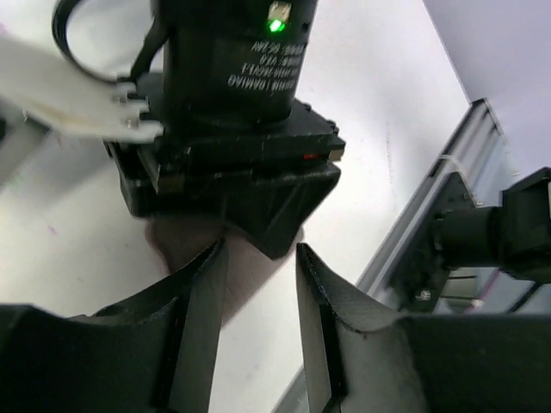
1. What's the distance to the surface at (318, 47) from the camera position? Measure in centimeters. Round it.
32
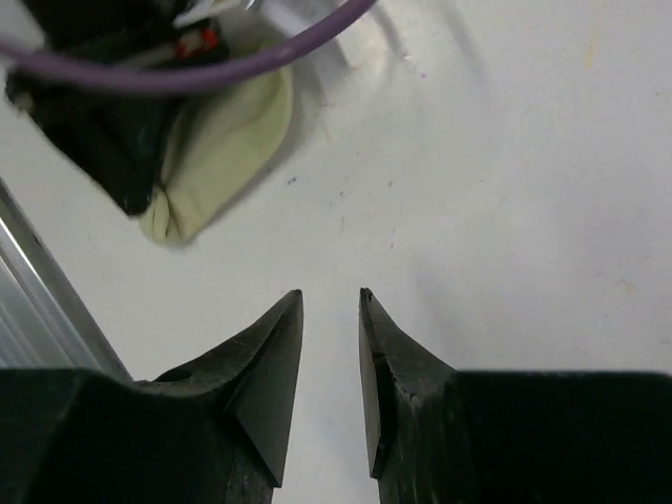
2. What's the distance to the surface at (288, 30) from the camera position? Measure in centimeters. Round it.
20
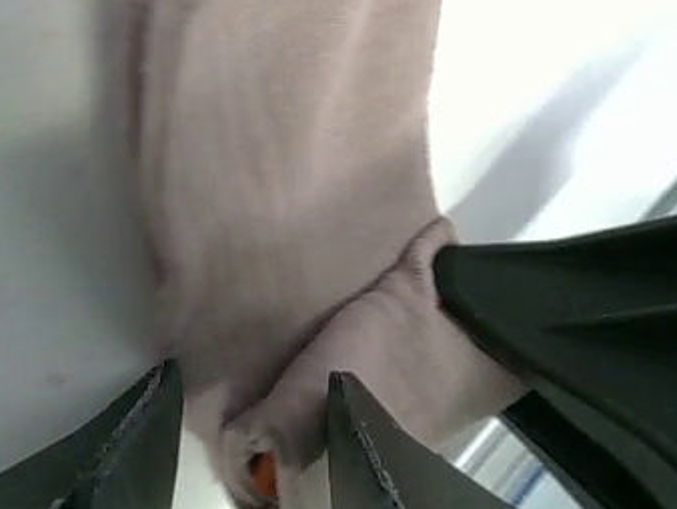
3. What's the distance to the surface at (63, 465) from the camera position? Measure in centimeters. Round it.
9
